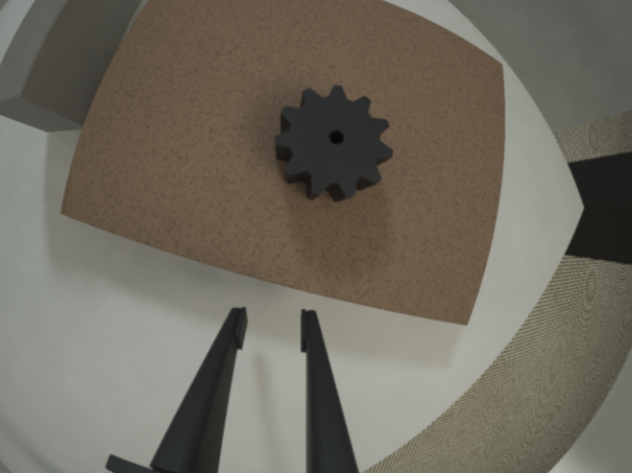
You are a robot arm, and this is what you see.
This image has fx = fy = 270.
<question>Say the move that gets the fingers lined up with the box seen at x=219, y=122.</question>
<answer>1.0 in left, 3.5 in up</answer>
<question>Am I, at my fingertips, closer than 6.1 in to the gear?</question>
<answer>Yes</answer>
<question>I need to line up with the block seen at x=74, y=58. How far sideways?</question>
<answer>5.0 in left</answer>
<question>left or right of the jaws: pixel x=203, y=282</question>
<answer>Left</answer>
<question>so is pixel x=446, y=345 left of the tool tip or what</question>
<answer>No</answer>
